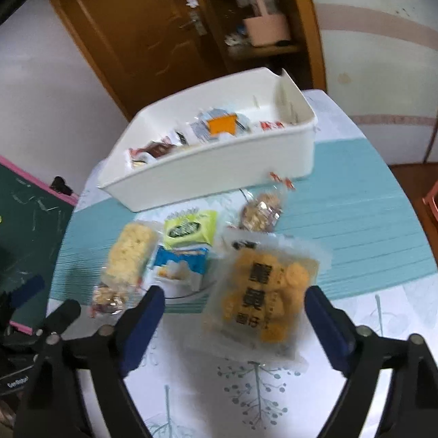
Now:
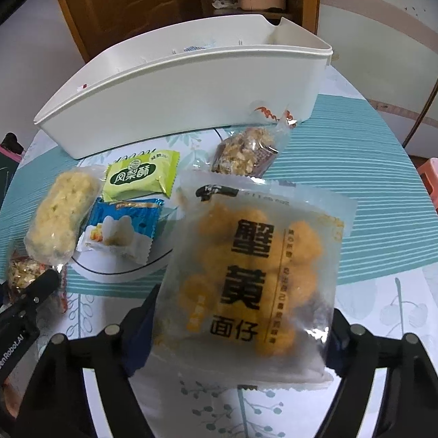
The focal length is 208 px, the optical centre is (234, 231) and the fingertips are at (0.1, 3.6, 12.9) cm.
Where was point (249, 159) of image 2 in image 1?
[261, 219]
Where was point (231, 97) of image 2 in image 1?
[247, 168]
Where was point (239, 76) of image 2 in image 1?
[250, 155]
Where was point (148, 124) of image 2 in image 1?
[190, 189]
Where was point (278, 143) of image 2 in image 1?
[282, 203]
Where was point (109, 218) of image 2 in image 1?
[171, 262]
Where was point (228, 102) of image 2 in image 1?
[246, 172]
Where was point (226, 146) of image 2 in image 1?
[247, 209]
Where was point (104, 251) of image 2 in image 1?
[169, 283]
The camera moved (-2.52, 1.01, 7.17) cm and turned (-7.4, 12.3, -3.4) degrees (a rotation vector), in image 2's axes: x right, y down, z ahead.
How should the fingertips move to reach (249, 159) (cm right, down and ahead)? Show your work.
In image 1: (261, 219)
Lens distortion: too large to triangulate
Estimated depth: about 13.3 cm
Right of the camera: about 1.0 cm
Down from the camera: about -4.8 cm
From the fingertips = (right, down, depth) - fingertips = (1.0, -4.8, 13.3) - (0.1, 3.6, 12.9) = (0.9, -8.4, 0.4) cm
Between the fingers? no
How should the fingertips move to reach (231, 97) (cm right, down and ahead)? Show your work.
In image 1: (247, 168)
Lens distortion: too large to triangulate
Estimated depth: about 14.9 cm
Right of the camera: about -0.3 cm
Down from the camera: about -11.3 cm
From the fingertips = (right, down, depth) - fingertips = (-0.3, -11.3, 14.9) - (0.1, 3.6, 12.9) = (-0.4, -14.9, 2.0) cm
Between the fingers? no
